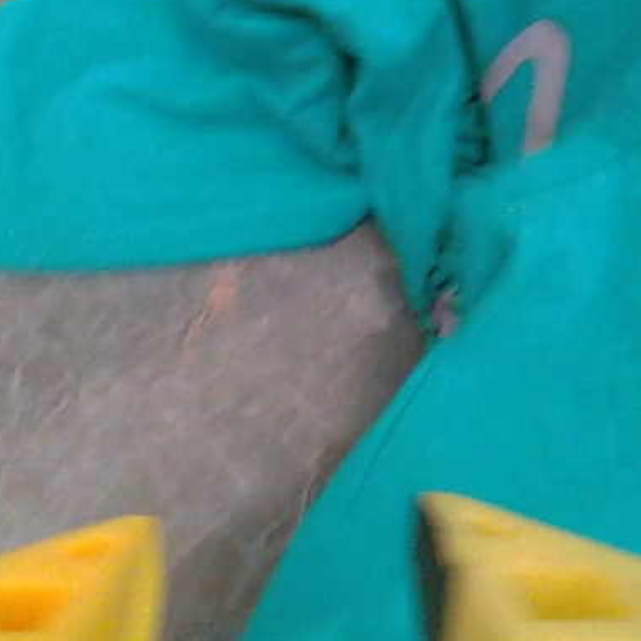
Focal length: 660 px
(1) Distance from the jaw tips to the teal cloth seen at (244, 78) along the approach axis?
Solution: approximately 20.6 centimetres
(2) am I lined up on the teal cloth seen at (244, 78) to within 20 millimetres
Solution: no
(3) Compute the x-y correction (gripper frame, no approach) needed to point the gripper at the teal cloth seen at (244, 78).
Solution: 1.7 centimetres left and 3.1 centimetres up
